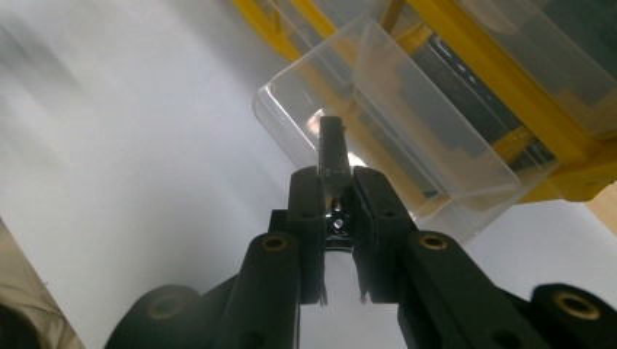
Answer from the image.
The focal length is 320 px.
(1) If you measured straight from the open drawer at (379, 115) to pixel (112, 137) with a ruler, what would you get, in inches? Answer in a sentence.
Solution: The distance separating the open drawer at (379, 115) and pixel (112, 137) is roughly 11.4 in.
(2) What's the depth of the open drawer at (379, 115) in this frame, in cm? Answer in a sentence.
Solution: The open drawer at (379, 115) is at a depth of 25.2 cm.
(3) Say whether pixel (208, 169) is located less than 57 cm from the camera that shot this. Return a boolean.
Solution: True
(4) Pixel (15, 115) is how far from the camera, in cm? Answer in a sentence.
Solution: Pixel (15, 115) appears at a camera distance of 35.1 cm.
